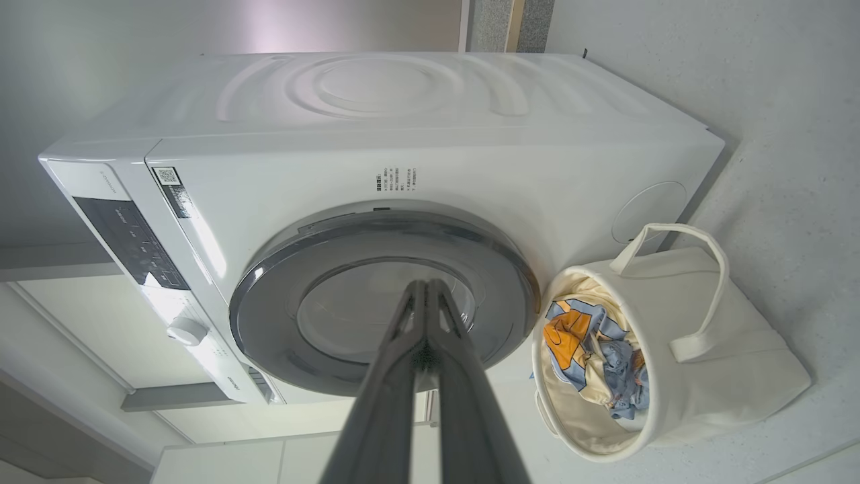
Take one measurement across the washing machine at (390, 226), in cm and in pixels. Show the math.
Physical span ≈ 81.3 cm
Edges: (92, 231), (669, 222)
Span in pixels = √((669 - 92)² + (231 - 222)²) = 577 px
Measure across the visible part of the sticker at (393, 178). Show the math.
Physical span ≈ 4.9 cm
Edges: (375, 178), (417, 178)
Span in pixels = 417 - 375 = 42 px
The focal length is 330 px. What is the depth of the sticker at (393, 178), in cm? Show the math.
Depth = focal length · physical span / span in pixels = 330 · 4.9 / 42 = 38.5 cm
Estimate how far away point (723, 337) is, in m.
0.368
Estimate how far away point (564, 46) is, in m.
0.825
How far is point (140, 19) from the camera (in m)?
0.971
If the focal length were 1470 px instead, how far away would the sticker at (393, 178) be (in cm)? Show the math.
Depth = focal length · physical span / span in pixels = 1470 · 4.9 / 42 = 171.5 cm
